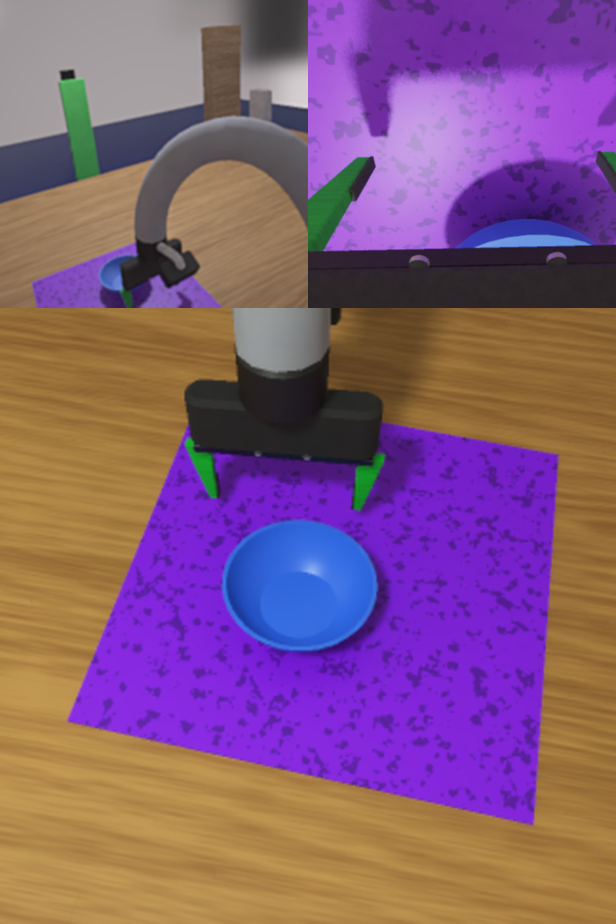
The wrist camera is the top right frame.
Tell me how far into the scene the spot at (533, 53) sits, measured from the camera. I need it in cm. The spot at (533, 53) sits about 11.4 centimetres away.
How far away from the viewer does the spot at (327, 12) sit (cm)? It's about 10.9 centimetres away.
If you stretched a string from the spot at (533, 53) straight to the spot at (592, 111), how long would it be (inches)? Somewhere around 1.6 inches.
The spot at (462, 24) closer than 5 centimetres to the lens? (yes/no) no
